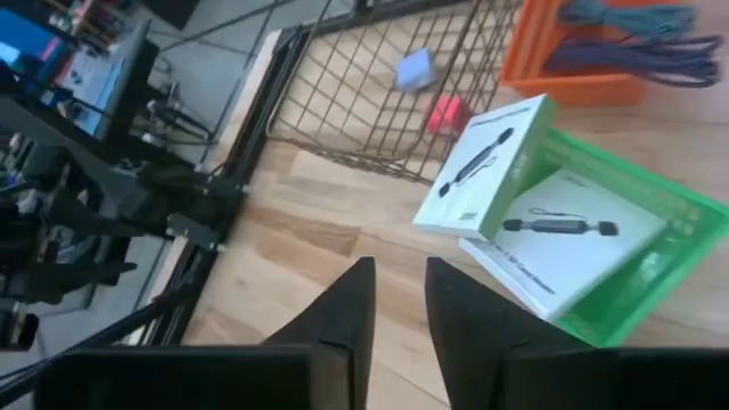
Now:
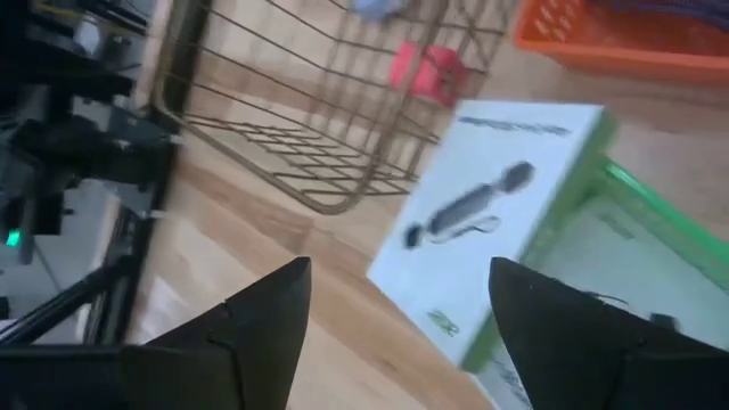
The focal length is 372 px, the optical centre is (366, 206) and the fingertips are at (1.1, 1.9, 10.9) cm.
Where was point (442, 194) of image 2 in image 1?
[461, 163]
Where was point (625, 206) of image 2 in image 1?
[579, 170]
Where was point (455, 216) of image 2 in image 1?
[470, 168]
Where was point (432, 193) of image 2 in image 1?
[455, 164]
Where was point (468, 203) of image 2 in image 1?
[477, 159]
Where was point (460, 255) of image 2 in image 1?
[475, 183]
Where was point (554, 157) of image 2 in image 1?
[524, 120]
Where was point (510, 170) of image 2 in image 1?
[501, 134]
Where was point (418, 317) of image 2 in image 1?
[451, 222]
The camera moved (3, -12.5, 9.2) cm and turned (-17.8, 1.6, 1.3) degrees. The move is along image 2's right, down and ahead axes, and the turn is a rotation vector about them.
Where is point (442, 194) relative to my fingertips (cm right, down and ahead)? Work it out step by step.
Match in image 1: (461, 163)
Lens distortion: small
Corrected for the turn = (461, 163) rotated by (17.8, -1.6, -1.3) degrees = (456, 36)
Parallax in y = 36 − 194 = -158 px
Pixels from centre = 36 − 206 = -170 px
Depth = (focal length × move down − pixels from centre × move ahead) / parallax = (372 × (-12.5) − (-170) × 9.2) / (-158) = (-4650 − (-1564)) / (-158) = -3086 / (-158) = 19.5 cm
Right of the camera = (x − centre x) × depth / focal length = (442 − 366) × 19.5 / 372 = 4.0 cm
Down from the camera = (y − centre y) × depth / focal length = (194 − 206) × 19.5 / 372 = -0.6 cm
From the fingertips = (right, down, depth) − fingertips = (4.0, -0.6, 19.5) − (1.1, 1.9, 10.9) = (2.9, -2.5, 8.6) cm
Between the fingers? no
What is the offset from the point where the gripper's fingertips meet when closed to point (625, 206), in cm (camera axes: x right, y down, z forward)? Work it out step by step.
Match in image 1: (579, 170)
Lens distortion: small
Corrected for the turn = (579, 170) rotated by (17.8, -1.6, -1.3) degrees = (580, 42)
Parallax in y = 42 − 206 = -164 px
Pixels from centre = 42 − 206 = -164 px
Depth = (focal length × move down − pixels from centre × move ahead) / parallax = (372 × (-12.5) − (-164) × 9.2) / (-164) = (-4650 − (-1508.8)) / (-164) = -3141.2 / (-164) = 19.2 cm
Right of the camera ≈ 13.6 cm
Down from the camera ≈ 0.0 cm
From the fingertips = (right, down, depth) − fingertips = (13.6, 0.0, 19.2) − (1.1, 1.9, 10.9) = (12.5, -1.9, 8.3) cm
Between the fingers? no
